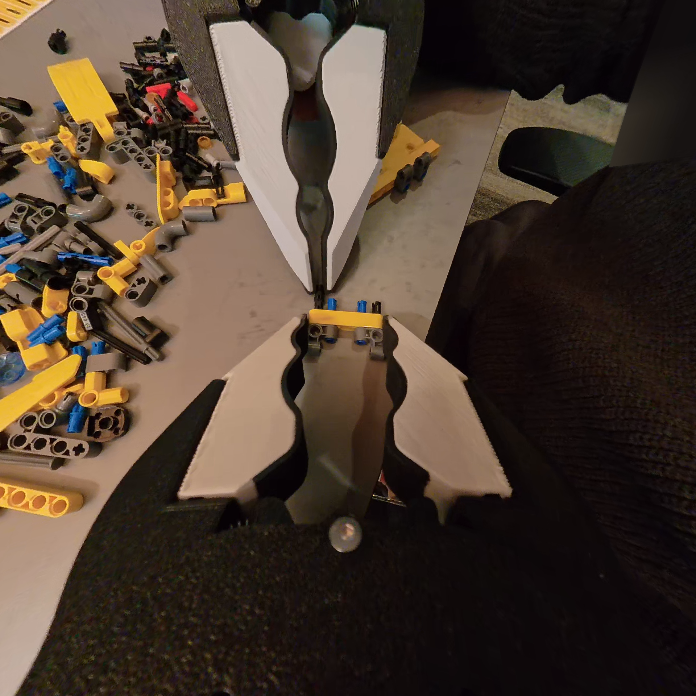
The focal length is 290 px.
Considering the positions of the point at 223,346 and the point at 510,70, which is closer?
the point at 223,346

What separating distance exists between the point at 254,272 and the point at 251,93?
0.253 ft

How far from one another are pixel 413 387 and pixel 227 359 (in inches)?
3.87

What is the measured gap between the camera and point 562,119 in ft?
4.53

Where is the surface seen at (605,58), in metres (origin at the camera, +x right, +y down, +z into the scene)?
(0.194, -0.218, 0.220)

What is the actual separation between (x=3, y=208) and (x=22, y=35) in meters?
0.15

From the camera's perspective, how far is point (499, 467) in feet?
0.22

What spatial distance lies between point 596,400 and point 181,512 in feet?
0.61

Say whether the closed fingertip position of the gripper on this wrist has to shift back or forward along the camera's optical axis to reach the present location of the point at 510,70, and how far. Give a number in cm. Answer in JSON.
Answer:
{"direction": "forward", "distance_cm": 6.8}

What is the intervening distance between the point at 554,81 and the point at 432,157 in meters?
0.14

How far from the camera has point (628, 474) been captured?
5.26 inches

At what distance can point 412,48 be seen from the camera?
11.2 cm

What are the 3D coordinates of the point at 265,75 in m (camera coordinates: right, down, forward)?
(-0.031, -0.102, 0.109)

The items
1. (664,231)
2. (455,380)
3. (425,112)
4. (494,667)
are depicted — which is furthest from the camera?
(425,112)

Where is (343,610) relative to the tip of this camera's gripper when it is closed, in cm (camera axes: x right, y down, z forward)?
(-0.1, 5.3, -11.0)

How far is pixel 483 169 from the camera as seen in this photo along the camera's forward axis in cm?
20.4

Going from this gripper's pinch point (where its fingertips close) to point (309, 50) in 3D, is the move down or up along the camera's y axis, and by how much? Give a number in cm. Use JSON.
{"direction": "up", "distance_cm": 11.3}

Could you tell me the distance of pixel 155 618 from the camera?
0.04 m

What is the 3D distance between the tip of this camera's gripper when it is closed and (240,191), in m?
0.10

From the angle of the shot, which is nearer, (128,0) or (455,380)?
(455,380)

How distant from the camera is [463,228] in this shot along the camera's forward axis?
187mm

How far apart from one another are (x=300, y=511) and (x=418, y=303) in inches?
4.77

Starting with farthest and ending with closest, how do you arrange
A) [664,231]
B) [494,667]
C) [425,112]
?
[425,112] > [664,231] > [494,667]

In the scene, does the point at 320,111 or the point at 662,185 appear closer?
the point at 320,111

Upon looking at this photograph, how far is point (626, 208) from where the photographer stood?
0.18 metres

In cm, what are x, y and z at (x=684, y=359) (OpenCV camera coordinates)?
(14.7, 0.5, 12.8)

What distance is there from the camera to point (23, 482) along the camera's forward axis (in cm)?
12.0
